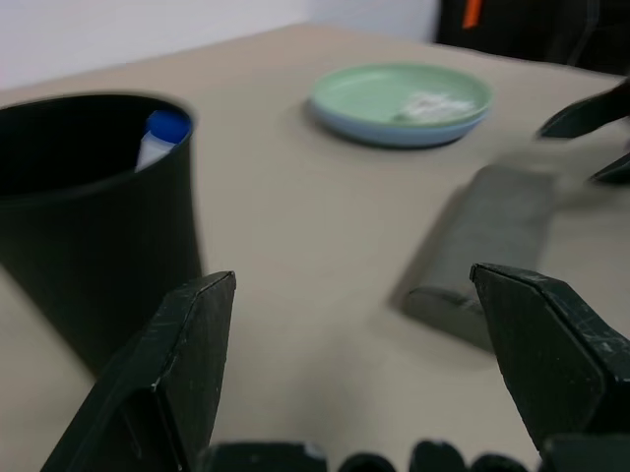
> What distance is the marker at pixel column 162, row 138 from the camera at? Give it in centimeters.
Around 14.1 cm.
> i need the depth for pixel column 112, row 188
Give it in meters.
Around 0.104 m.
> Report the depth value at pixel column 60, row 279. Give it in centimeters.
Around 11.5 cm.
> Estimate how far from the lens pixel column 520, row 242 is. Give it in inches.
Around 8.7 in.
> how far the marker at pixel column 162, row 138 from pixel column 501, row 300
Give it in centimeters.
Around 12.3 cm.
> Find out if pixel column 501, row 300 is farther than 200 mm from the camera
Nope.
